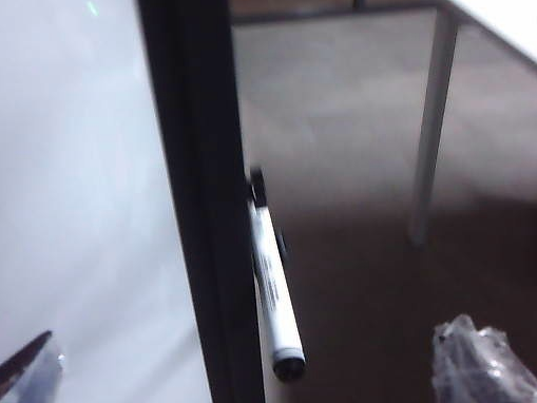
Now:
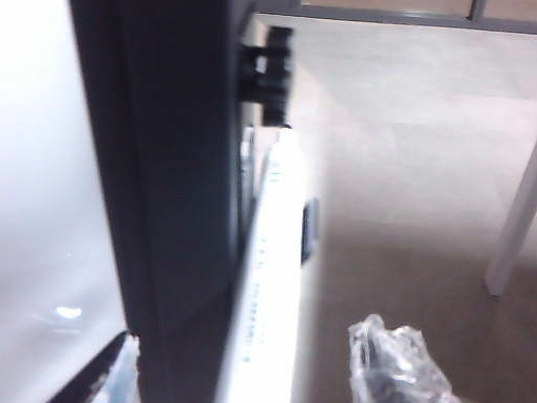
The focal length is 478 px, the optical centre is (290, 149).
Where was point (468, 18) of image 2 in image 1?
[353, 7]
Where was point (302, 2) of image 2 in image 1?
hidden
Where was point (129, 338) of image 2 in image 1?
on the gripper
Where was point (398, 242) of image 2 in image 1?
[333, 221]
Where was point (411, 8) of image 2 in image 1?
[301, 6]
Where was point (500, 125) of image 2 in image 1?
[398, 99]
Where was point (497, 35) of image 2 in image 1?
[381, 17]
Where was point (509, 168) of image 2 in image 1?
[411, 136]
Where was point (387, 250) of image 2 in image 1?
[325, 230]
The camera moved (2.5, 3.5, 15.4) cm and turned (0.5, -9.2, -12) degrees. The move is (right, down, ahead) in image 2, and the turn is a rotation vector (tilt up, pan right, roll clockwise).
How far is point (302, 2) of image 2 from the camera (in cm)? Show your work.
Match in image 1: hidden, so can't triangulate
Estimated depth: about 295.1 cm
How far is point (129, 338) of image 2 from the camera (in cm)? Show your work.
Match in image 1: it moves with the camera, so can't triangulate
Estimated depth: about 9.1 cm
